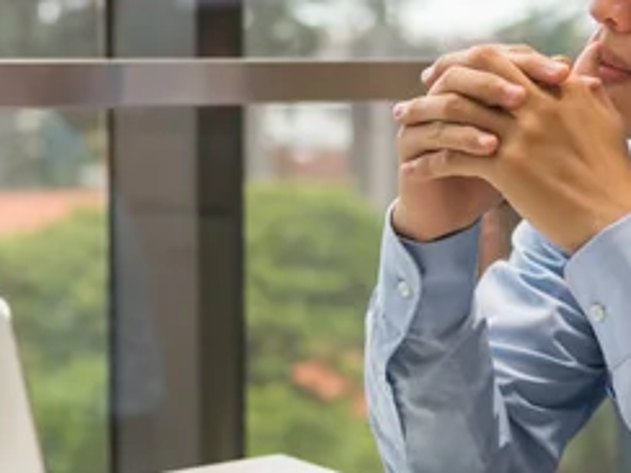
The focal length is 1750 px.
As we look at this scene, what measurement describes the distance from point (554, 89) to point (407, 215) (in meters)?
0.19

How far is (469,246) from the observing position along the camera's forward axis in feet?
4.65

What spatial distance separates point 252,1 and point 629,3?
4.89 feet

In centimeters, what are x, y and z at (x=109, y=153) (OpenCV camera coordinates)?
(-34, -14, 294)

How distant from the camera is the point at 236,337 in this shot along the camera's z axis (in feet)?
9.95

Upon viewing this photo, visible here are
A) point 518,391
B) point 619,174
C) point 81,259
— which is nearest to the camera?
point 619,174

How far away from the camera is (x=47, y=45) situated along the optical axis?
2.80 m

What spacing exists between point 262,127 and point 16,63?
4.06ft

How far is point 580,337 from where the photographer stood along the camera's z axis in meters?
1.52

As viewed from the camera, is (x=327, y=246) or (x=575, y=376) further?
(x=327, y=246)

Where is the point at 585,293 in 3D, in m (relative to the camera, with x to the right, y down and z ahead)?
(0.19, 0.04, 1.21)

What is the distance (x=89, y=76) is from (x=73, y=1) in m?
0.97

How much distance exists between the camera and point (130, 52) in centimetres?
293

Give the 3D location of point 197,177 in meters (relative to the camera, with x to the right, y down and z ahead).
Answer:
(-0.20, -0.10, 2.98)

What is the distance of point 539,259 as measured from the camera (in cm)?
157

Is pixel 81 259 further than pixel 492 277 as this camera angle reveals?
Yes

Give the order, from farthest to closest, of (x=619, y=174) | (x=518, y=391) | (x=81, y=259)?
(x=81, y=259) → (x=518, y=391) → (x=619, y=174)

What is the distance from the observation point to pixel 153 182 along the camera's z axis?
2.98m

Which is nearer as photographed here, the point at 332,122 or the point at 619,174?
the point at 619,174

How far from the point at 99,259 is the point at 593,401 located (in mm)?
1566

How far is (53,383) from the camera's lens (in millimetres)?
2905

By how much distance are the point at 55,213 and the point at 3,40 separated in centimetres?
30

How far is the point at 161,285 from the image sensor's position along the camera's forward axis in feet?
9.82
